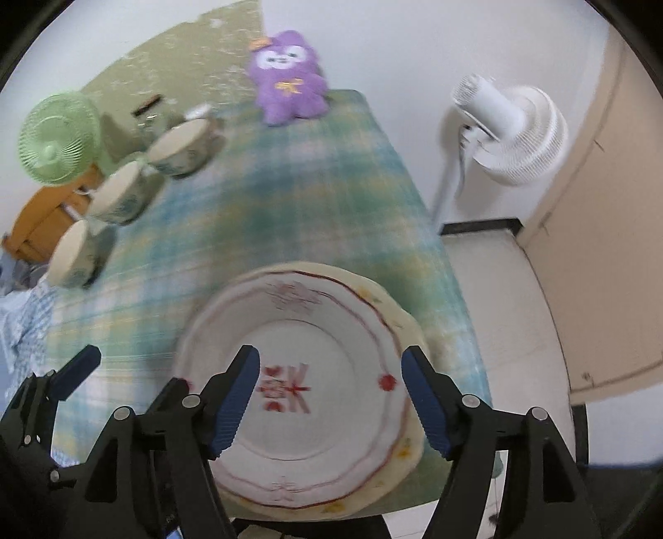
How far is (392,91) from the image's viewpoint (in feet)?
1.598

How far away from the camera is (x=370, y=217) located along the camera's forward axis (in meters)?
0.280

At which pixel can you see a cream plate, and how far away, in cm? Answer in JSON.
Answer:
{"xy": [408, 439], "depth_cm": 14.2}

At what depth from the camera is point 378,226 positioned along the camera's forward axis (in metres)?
0.273

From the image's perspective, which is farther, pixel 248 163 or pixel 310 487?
pixel 248 163

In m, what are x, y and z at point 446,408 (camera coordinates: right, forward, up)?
(0.039, 0.072, -0.042)

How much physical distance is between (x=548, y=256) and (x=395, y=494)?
3.969 ft

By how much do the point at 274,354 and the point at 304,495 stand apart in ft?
0.366

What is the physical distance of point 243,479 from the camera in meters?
0.131

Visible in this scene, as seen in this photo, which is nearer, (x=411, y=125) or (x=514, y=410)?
(x=411, y=125)

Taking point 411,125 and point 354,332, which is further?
point 411,125

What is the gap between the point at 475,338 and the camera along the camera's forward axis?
20.7 centimetres

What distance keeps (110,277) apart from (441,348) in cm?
45.7

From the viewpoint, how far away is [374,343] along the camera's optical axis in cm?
17.3

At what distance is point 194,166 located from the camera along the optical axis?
0.354 metres

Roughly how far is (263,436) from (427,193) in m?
0.901

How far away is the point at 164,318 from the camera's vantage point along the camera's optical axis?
0.817 feet

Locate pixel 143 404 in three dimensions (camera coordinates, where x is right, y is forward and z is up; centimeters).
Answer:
(-20.6, 20.4, -13.3)
